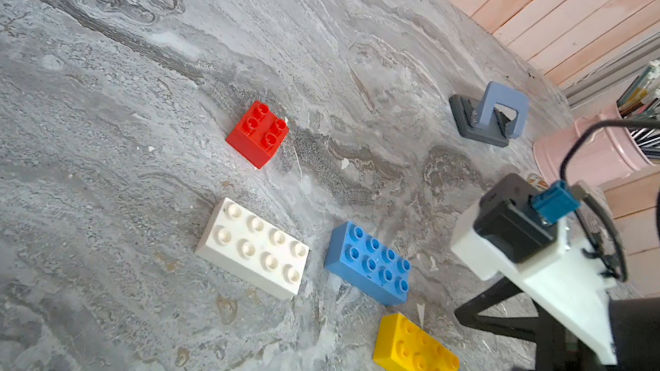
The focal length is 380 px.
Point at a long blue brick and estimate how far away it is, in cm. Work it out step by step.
Location: (363, 261)
Opposite edges: (330, 239), (408, 289)
Size in pixels = √((408 − 330)² + (289 − 239)²) = 93 px
Real size ≈ 6.7 cm
Depth = focal length × real size / size in pixels = 380 × 6.7 / 93 = 27.4 cm
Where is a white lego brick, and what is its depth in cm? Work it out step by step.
Location: (242, 242)
Opposite edges: (207, 224), (302, 275)
Size in pixels = √((302 − 207)² + (275 − 224)²) = 108 px
Real size ≈ 6.4 cm
Depth = focal length × real size / size in pixels = 380 × 6.4 / 108 = 22.5 cm
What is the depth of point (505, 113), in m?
0.524
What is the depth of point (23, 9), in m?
0.224
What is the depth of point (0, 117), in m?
0.195
